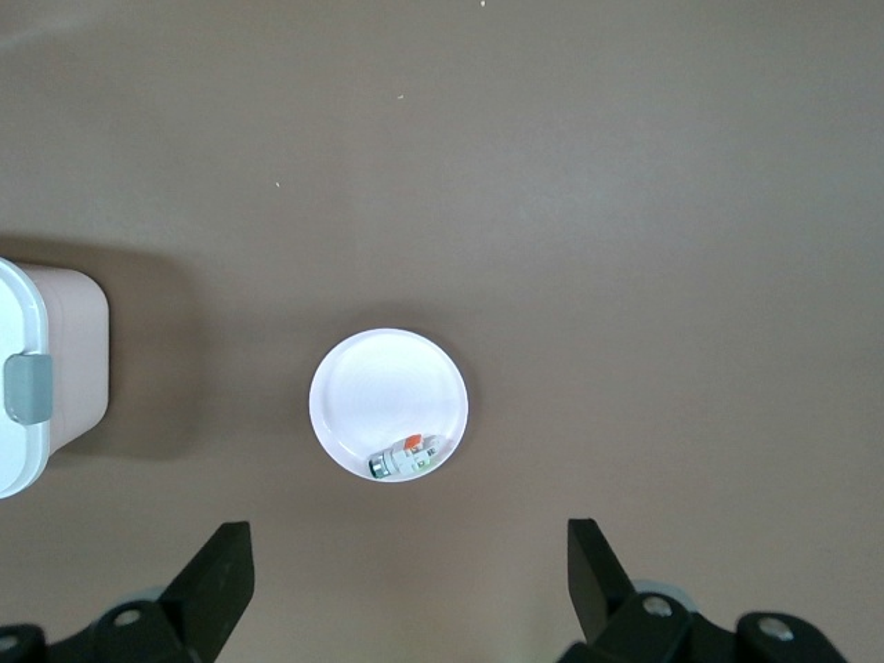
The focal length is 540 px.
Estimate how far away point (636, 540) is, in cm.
64.7
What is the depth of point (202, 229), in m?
0.609
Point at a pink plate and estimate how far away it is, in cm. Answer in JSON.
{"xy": [380, 387], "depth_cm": 62.5}
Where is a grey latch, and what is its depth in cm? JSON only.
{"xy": [28, 387], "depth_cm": 48.1}
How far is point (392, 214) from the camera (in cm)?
59.7
